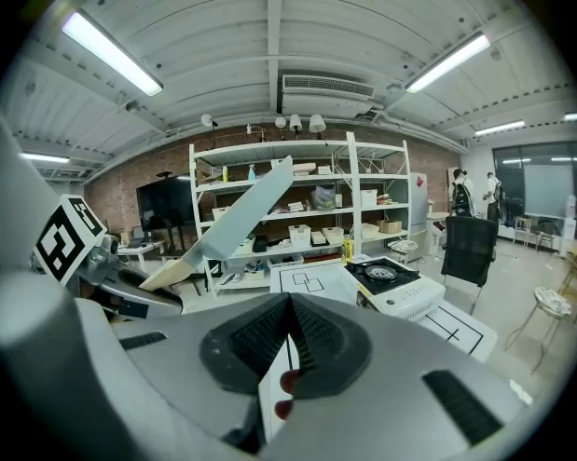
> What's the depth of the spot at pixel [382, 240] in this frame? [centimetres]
Approximately 249.4 cm.
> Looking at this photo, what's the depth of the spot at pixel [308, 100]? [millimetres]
Roughly 1517 mm.
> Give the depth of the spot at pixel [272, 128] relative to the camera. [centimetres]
Somewhere near 201.8 cm.
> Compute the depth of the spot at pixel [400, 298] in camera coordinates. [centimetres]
I'd say 31.9 cm.
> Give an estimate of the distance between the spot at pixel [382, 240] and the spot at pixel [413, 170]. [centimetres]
Approximately 174.2 cm.
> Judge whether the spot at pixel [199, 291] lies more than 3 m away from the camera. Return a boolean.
false
